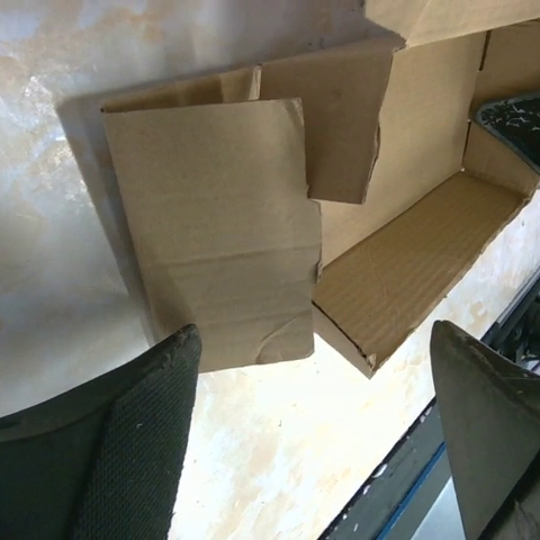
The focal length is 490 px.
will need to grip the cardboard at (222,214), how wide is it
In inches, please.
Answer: 2.0 inches.
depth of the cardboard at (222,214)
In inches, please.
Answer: 5.1 inches.
